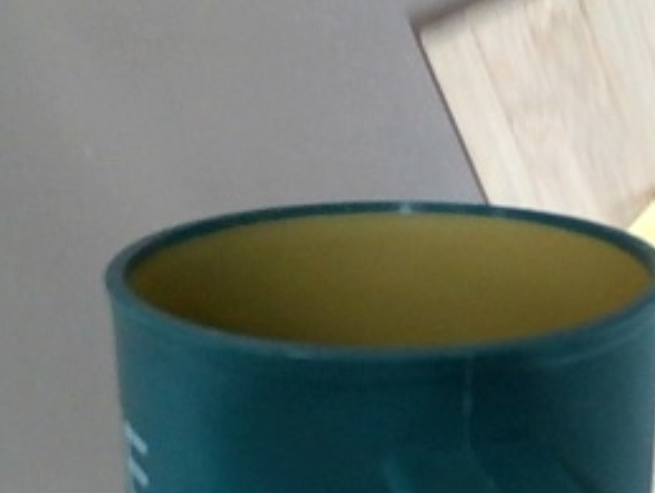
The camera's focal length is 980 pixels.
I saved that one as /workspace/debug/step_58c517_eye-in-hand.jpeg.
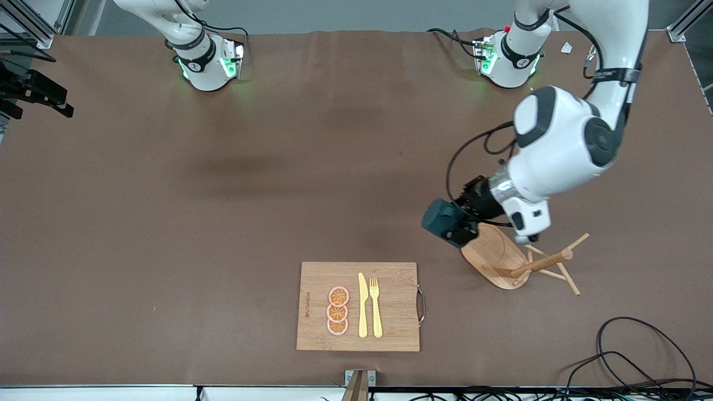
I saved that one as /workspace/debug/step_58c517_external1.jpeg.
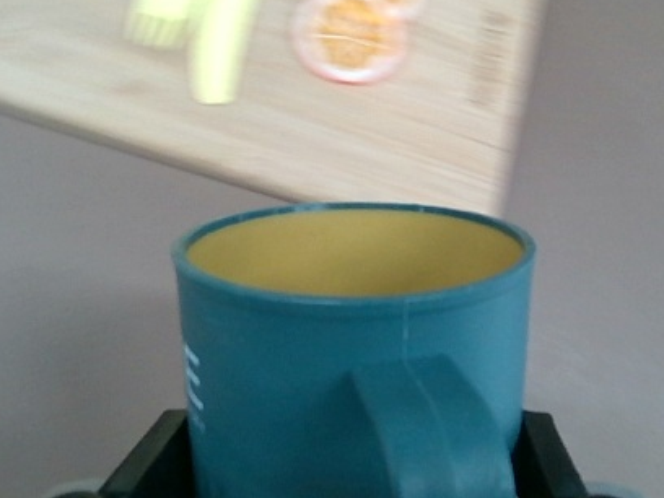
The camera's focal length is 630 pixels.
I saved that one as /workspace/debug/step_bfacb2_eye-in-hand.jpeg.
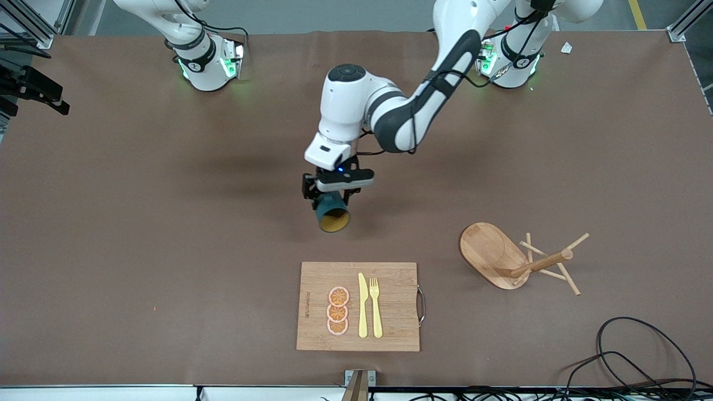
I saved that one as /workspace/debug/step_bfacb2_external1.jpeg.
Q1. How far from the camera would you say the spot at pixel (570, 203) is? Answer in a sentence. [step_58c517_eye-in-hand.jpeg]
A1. It's about 432mm away.

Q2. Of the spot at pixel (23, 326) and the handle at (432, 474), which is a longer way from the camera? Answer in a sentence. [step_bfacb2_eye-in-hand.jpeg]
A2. The farther one is the spot at pixel (23, 326).

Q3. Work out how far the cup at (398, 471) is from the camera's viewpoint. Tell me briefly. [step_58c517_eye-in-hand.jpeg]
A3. Maybe 101mm.

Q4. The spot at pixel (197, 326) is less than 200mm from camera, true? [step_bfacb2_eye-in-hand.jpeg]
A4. yep

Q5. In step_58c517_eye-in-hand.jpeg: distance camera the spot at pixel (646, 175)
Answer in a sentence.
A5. It's 427mm away.

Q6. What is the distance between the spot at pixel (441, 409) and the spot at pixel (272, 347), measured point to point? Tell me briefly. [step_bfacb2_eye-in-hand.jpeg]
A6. About 29mm apart.

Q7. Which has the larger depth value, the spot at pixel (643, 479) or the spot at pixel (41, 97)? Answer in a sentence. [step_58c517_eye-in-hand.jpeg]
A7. The spot at pixel (41, 97) sits farther back.

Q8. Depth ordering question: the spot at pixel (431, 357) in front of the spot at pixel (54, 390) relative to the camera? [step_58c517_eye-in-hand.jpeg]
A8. yep

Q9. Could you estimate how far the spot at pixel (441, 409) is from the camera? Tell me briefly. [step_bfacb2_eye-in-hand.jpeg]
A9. 99mm or so.

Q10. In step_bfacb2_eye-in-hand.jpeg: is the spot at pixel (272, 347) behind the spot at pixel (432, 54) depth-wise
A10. nope

